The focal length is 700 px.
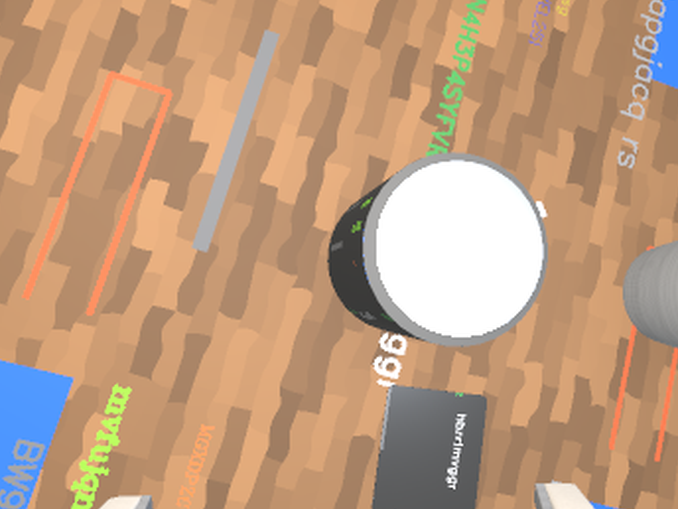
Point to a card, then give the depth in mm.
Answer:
(426, 480), 366 mm

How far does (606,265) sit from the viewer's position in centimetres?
38.7

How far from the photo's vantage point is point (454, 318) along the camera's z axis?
26.0 cm

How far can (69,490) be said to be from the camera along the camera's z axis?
34.4 cm

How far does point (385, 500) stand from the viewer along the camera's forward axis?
0.36m

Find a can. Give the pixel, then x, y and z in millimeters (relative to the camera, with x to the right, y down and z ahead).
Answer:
(442, 251), at (39, -2, 260)

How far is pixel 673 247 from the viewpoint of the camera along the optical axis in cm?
35.0

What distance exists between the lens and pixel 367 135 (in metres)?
0.37
